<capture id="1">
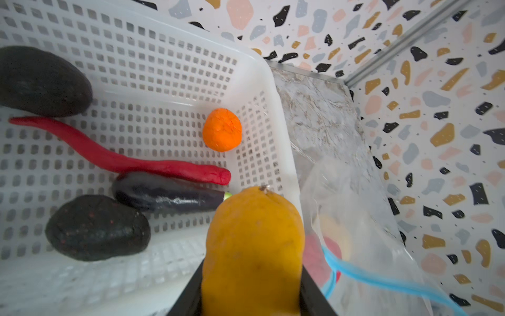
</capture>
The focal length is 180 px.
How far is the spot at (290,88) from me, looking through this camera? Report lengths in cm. 45.2
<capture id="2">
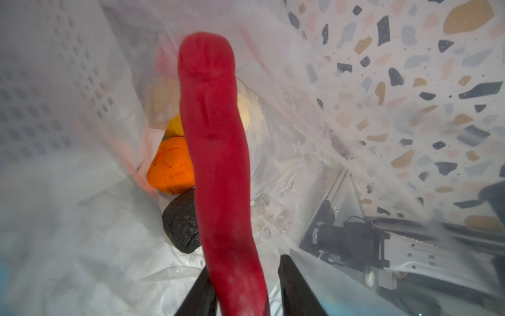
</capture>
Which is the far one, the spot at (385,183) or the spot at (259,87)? spot at (385,183)
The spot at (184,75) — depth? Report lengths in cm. 7.7
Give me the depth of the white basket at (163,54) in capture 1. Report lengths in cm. 22.2
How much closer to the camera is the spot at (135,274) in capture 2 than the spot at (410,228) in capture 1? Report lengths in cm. 36.0
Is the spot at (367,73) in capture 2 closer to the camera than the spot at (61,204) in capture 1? no
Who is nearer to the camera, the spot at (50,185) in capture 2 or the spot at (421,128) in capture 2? spot at (50,185) in capture 2
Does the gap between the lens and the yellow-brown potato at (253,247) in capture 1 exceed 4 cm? yes
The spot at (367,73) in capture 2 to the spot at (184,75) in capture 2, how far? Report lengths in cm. 58.3
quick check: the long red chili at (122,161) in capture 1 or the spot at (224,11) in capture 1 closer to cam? long red chili at (122,161) in capture 1
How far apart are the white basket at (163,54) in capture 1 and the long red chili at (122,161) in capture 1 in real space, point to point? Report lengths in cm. 13.3
